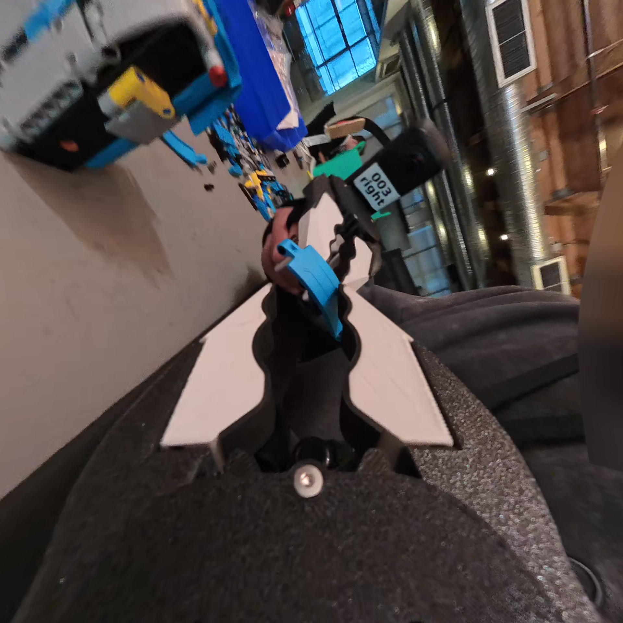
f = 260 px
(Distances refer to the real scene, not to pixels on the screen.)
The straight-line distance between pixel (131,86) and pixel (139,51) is 1.3 cm.
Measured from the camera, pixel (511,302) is 29.5 cm away.
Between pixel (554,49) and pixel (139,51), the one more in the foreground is pixel (139,51).
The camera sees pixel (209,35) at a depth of 11.9 cm.
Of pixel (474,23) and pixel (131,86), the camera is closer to pixel (131,86).
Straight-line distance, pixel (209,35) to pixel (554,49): 477.3 cm.
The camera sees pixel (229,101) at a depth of 14.5 cm.
